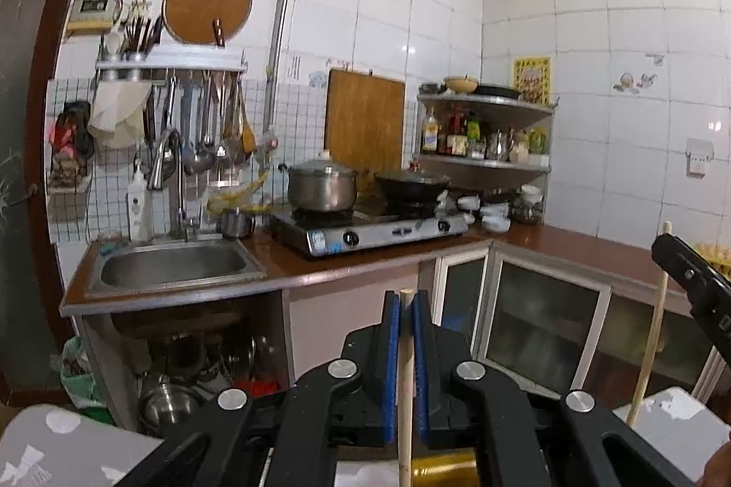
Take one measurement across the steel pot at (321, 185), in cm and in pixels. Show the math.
True size: about 25.1 cm
Opposite edges: (287, 195), (357, 174)
Apparent size = sqrt((357 - 287)^2 + (195 - 174)^2) = 73 px
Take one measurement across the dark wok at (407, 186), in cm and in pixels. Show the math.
True size: about 27.3 cm
Opposite edges: (378, 185), (445, 189)
Apparent size = sqrt((445 - 378)^2 + (189 - 185)^2) = 67 px
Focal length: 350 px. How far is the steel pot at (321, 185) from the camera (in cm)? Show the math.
Distance from the camera = focal length * true size / apparent size = 350 * 25.1 / 73 = 120.3 cm
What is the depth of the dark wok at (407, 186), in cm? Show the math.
Distance from the camera = focal length * true size / apparent size = 350 * 27.3 / 67 = 142.6 cm
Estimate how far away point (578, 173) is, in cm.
170.9
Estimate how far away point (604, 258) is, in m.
1.264
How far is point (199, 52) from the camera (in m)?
1.042
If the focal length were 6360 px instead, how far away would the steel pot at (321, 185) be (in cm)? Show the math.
Distance from the camera = focal length * true size / apparent size = 6360 * 25.1 / 73 = 2186.8 cm
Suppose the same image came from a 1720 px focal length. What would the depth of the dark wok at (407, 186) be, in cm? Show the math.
Distance from the camera = focal length * true size / apparent size = 1720 * 27.3 / 67 = 700.8 cm
